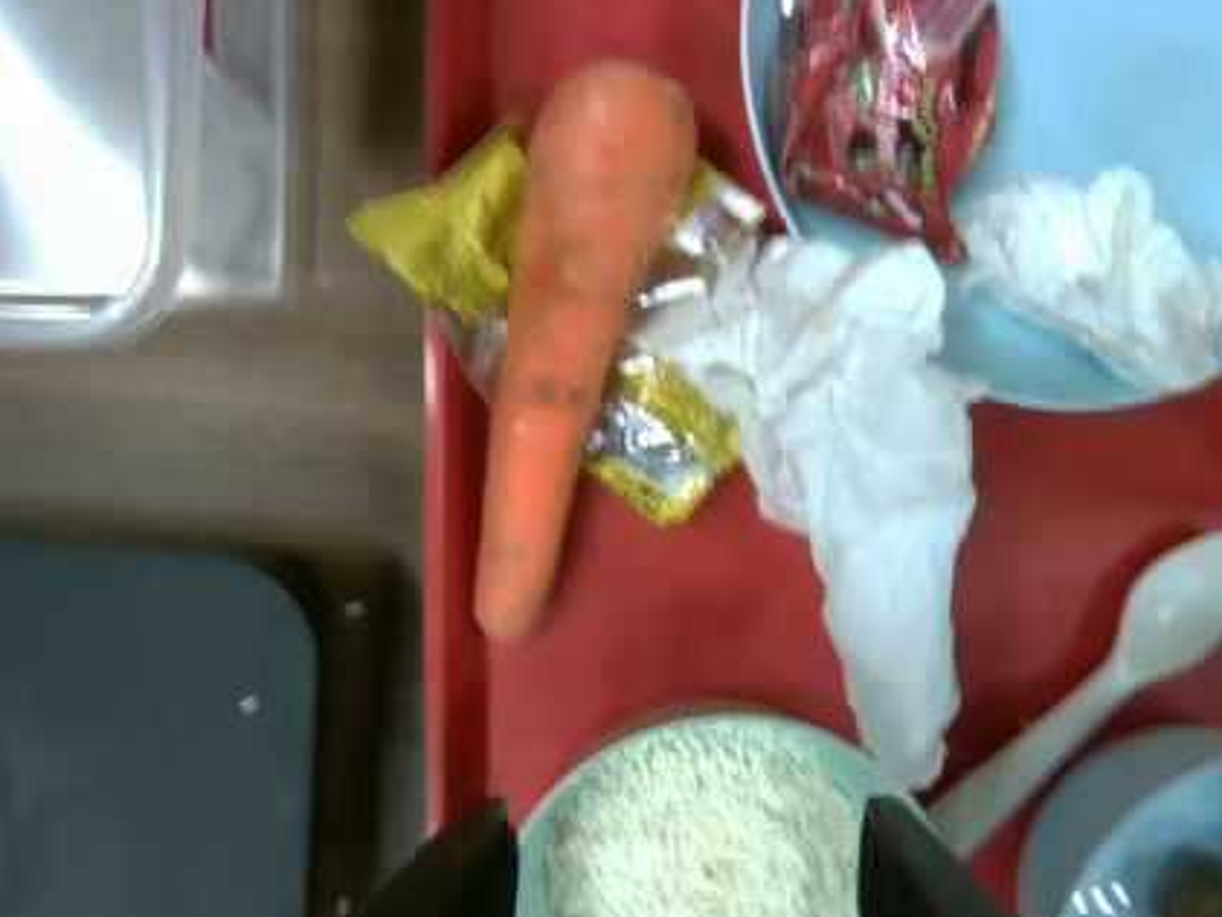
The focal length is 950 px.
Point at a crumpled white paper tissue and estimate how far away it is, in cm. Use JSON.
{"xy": [883, 538], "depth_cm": 20.4}
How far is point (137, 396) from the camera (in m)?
0.251
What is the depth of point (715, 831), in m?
0.272
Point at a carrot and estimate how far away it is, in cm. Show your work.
Location: (564, 335)
Endpoints: (476, 560), (640, 67)
Span in pixels = sqrt((640 - 476)^2 + (560 - 67)^2) = 520 px
True span: about 12.9 cm
Depth = focal length * true span / span in pixels = 950 * 12.9 / 520 = 23.6 cm
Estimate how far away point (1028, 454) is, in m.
0.274
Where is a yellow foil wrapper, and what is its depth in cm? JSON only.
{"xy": [439, 233], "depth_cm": 22.6}
